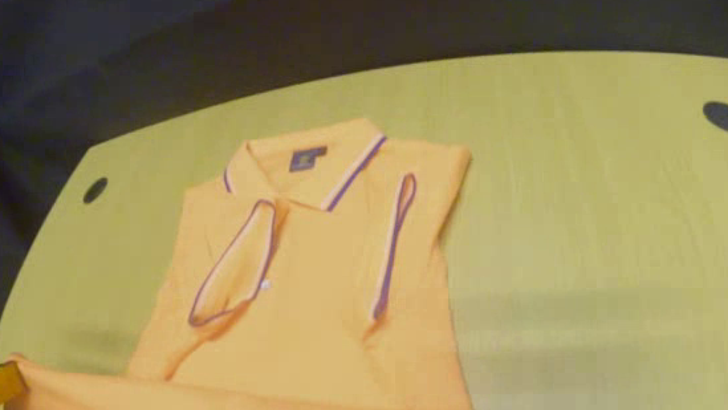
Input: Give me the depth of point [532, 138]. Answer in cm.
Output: 40.1 cm
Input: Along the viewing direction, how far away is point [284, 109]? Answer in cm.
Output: 57.1 cm
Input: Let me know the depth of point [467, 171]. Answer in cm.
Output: 39.2 cm
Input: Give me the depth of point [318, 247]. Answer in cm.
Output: 37.5 cm
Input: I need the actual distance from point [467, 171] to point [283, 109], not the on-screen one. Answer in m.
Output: 0.298 m
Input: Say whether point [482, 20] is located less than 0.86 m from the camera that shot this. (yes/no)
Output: yes
